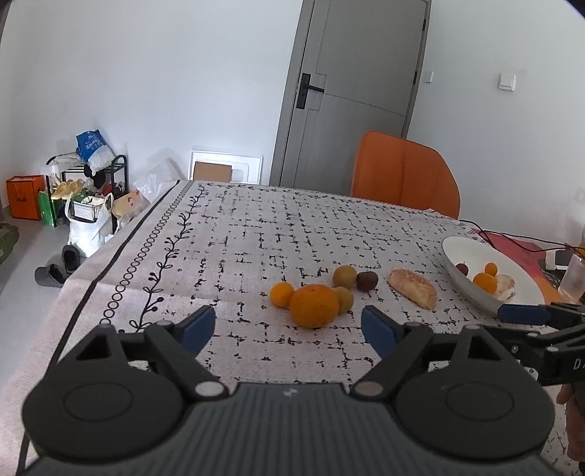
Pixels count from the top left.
**I'd like the distance from the camera to the point at (368, 351). Answer in mm. Just the number.**
221

**The point at (425, 199) — depth, in mm? Just the number.**
886

**I wonder if the point at (248, 122) is further away from the camera than the point at (497, 153).**
yes

